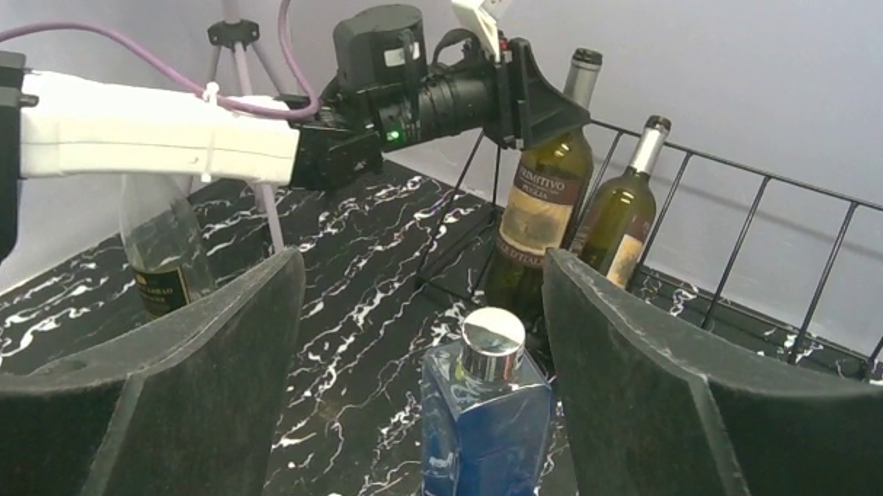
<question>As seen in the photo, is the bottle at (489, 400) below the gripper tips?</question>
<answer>Yep</answer>
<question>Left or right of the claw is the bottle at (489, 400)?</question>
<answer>Right</answer>
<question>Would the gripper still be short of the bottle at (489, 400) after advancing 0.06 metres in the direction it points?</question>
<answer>Nope</answer>
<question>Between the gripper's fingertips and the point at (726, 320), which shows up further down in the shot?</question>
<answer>The point at (726, 320)</answer>
